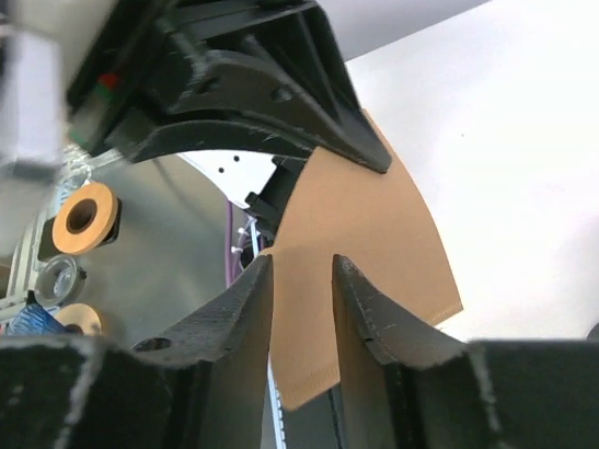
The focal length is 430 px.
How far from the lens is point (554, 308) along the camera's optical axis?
16.56 inches

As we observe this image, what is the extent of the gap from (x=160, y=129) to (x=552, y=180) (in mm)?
469

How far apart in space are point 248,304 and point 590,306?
1.420 ft

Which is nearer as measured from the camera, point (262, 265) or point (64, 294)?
point (262, 265)

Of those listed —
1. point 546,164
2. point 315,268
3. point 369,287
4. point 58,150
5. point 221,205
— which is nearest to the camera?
point 58,150

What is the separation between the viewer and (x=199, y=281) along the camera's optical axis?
23.07 inches

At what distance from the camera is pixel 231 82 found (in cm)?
12.7

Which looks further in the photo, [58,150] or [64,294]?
[64,294]

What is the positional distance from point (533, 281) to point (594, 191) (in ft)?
0.394

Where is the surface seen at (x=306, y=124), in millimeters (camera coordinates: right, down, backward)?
(2, -39, -164)

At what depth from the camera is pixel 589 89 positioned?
49.1 centimetres

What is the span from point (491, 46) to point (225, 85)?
55.5 centimetres

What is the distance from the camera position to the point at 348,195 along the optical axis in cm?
18.8

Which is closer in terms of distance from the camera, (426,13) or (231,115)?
(231,115)

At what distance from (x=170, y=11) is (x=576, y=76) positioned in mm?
553

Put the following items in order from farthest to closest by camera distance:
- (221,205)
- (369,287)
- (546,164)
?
(221,205) > (546,164) > (369,287)

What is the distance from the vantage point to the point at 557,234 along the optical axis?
445mm

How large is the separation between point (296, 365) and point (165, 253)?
509 millimetres

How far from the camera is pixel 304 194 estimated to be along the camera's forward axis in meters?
0.177

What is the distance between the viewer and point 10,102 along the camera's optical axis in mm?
73

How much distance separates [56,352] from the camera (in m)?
0.034

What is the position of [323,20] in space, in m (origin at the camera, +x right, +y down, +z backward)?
(0.010, -0.088, -0.182)

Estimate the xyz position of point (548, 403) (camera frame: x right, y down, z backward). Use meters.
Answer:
(0.018, 0.013, -0.031)
